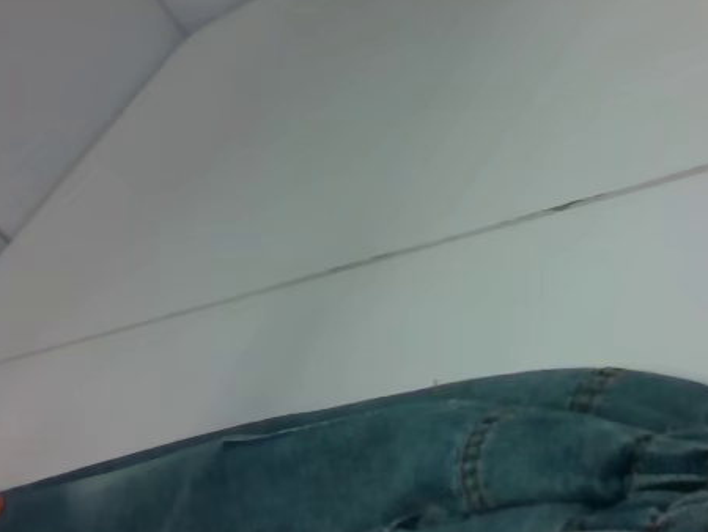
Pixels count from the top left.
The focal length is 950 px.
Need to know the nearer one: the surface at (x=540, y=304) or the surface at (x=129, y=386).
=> the surface at (x=540, y=304)
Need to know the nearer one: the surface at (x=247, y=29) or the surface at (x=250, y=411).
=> the surface at (x=250, y=411)
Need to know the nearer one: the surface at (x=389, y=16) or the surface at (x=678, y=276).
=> the surface at (x=678, y=276)
